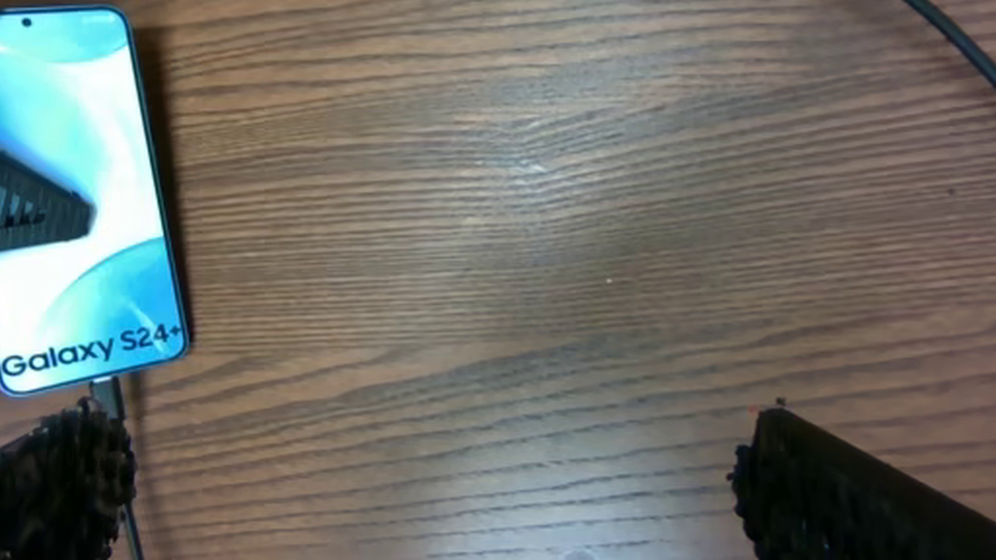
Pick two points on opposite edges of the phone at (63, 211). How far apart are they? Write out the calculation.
Physical size ≈ 16.2 cm
Endpoints: (17, 10), (102, 376)
Size in the image = √((102 − 17)² + (376 − 10)²) = 376 px
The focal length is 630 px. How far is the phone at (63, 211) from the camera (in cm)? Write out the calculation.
Distance from the camera = focal length × physical size ÷ size in the image = 630 × 16.2 ÷ 376 = 27.1 cm
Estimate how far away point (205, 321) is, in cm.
29.2
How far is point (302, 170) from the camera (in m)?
0.281
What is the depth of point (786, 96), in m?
0.241
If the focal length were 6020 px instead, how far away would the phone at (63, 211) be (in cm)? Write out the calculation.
Distance from the camera = focal length × physical size ÷ size in the image = 6020 × 16.2 ÷ 376 = 259.4 cm
